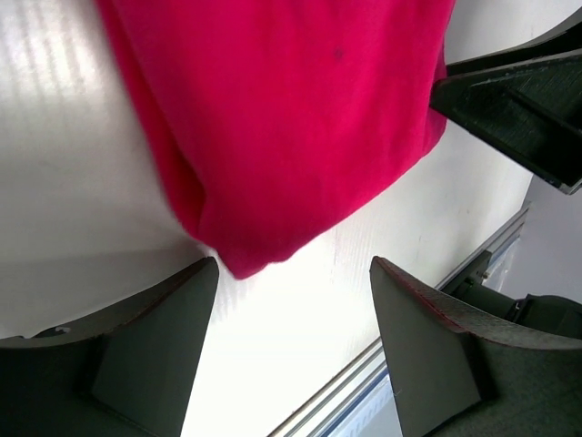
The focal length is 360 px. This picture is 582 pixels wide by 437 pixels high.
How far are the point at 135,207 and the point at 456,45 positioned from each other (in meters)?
0.221

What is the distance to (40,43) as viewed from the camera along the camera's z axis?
92 millimetres

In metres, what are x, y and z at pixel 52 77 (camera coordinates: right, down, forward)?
(-0.061, -0.038, 0.096)

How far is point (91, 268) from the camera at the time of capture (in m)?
0.123

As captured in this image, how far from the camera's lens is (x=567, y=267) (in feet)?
2.105

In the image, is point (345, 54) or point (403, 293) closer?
point (403, 293)

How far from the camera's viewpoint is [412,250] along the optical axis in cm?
31.2

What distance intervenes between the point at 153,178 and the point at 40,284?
0.048 metres

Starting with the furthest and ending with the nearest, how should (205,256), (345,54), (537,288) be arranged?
1. (537,288)
2. (205,256)
3. (345,54)

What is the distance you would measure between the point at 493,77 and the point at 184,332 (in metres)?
0.163

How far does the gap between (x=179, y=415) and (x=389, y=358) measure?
0.237 feet

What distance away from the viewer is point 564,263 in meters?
0.644

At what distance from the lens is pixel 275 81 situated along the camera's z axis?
114mm

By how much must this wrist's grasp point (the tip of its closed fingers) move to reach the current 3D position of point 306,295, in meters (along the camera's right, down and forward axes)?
(0.014, 0.026, 0.068)

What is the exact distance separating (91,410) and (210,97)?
8.0 cm

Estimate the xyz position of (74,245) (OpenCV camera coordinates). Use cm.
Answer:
(-6.8, 0.7, 11.6)

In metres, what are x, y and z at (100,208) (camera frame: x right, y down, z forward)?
(-0.060, -0.004, 0.117)

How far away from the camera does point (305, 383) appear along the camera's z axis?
0.261 meters

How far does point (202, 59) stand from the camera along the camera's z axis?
99 mm

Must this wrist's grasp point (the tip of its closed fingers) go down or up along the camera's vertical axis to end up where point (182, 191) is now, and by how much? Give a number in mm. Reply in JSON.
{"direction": "up", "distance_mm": 28}

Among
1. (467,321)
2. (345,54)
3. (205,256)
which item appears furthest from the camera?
(205,256)

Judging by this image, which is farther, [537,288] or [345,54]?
[537,288]

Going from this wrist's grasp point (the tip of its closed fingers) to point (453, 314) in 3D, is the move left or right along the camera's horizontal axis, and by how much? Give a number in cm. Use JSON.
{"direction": "right", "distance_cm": 4.2}

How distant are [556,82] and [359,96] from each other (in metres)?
0.087

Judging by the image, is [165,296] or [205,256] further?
[205,256]

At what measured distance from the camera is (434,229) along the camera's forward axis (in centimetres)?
33.0

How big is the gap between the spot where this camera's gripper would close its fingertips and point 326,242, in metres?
0.067
